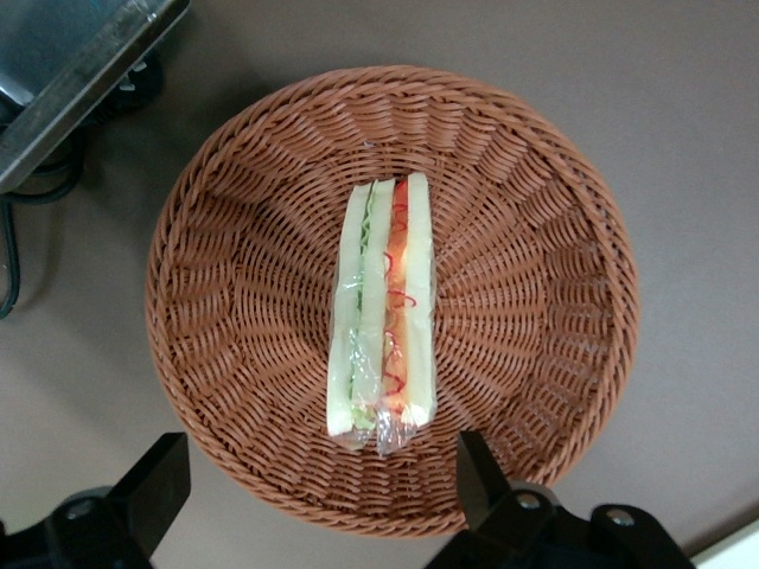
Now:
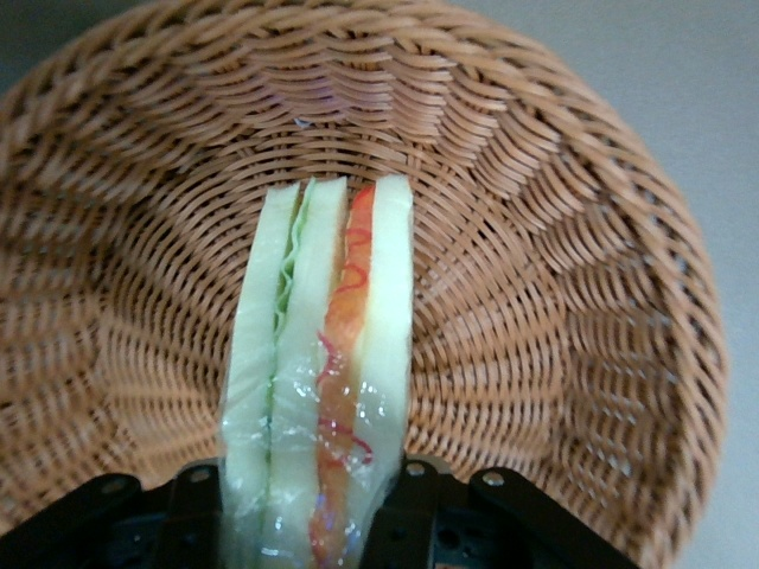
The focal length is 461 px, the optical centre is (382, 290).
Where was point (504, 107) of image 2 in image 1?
[494, 128]
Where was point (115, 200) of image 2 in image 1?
[250, 200]
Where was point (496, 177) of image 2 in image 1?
[492, 169]
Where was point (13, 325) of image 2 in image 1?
[192, 284]
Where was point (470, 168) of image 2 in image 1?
[475, 165]
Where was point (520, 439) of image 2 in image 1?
[520, 341]
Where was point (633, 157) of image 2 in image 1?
[570, 152]
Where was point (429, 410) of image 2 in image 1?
[459, 324]
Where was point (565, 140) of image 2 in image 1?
[530, 145]
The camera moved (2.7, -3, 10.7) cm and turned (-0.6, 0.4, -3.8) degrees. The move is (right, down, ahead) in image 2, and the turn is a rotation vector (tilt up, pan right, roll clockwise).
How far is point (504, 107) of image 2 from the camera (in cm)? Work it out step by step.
In image 1: (494, 128)
Lens distortion: small
With the camera's turn undone = (494, 128) rotated by (0.6, -0.4, 3.8) degrees = (502, 131)
Disparity in y = 131 - 107 = 24 px
Pixels from centre = 131 - 290 = -159 px
Depth = (focal length · move down - pixels from centre · move ahead) / disparity = (461 · (-3) - (-159) · 10.7) / 24 = (-1383 - (-1701.3)) / 24 = 318.3 / 24 = 13.3 cm
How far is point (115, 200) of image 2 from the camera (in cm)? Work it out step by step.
In image 1: (250, 200)
Lens distortion: small
With the camera's turn undone = (250, 200) rotated by (0.6, -0.4, 3.8) degrees = (253, 186)
Disparity in x = 253 - 115 = 138 px
Pixels from centre = 253 - 382 = -129 px
Depth = (focal length · move right - pixels from centre · move ahead) / disparity = (461 · 2.7 - (-129) · 10.7) / 138 = (1244.7 - (-1380.3)) / 138 = 2625 / 138 = 19.0 cm
